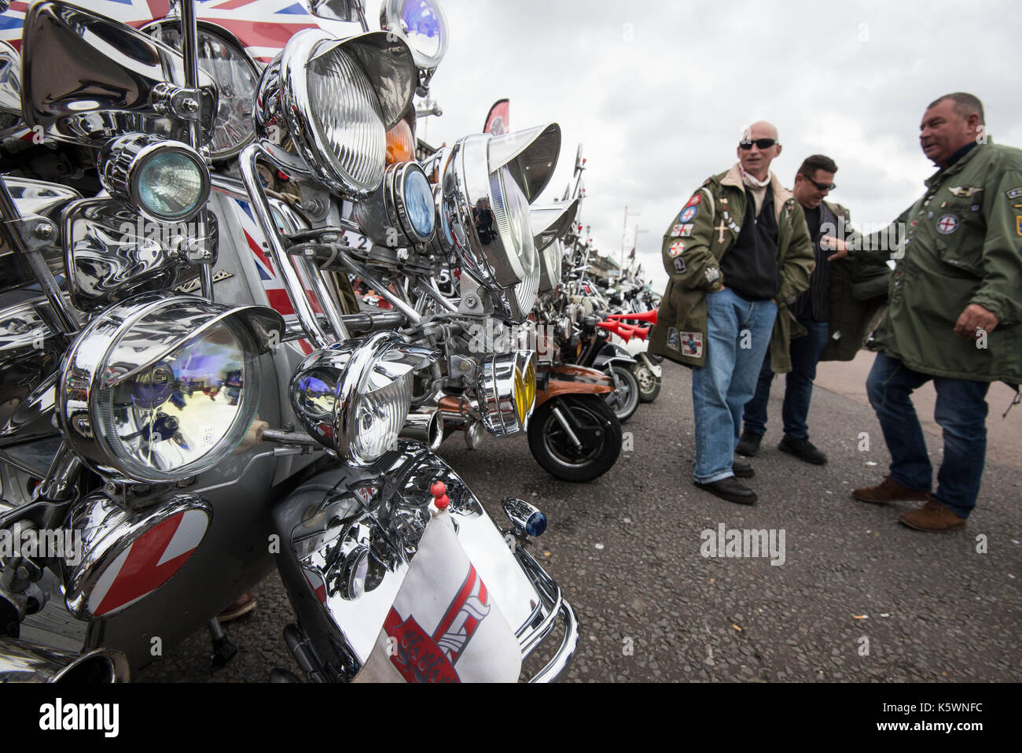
the brown suede shoe at (888, 493) depth ... 1.78 metres
distance from camera to the chrome headlight at (163, 385) ... 0.49 metres
viewer distance to the blue light lens at (420, 204) ... 0.70 metres
measured distance the brown suede shoe at (888, 493) to the chrome headlight at (163, 385) ... 1.97 metres
depth reading for the headlight glass lens at (185, 404) ... 0.51 metres
less depth (pixel (917, 261) vs pixel (243, 6)) ... pixel (243, 6)
camera depth of pixel (163, 386) ... 0.49 metres
measured depth of pixel (309, 387) ... 0.53 metres
